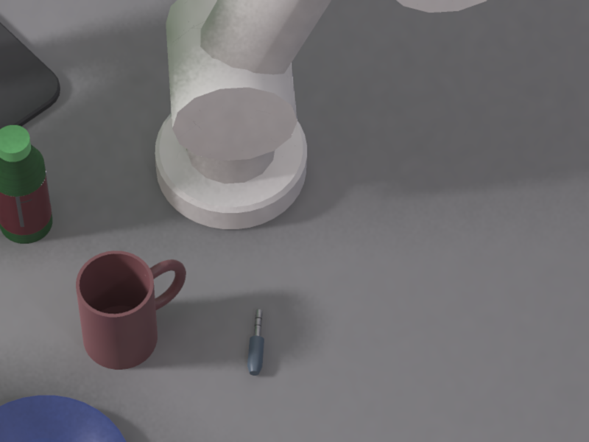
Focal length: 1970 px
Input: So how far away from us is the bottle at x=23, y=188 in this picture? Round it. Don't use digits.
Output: One hundred seventy-three centimetres
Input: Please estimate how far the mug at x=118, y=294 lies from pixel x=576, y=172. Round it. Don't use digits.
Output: Forty-five centimetres
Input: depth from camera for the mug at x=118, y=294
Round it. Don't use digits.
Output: One hundred seventy-five centimetres
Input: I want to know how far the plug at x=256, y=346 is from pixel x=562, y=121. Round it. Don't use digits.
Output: Thirty-nine centimetres
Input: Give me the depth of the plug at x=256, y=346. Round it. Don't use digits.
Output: One hundred seventy-three centimetres
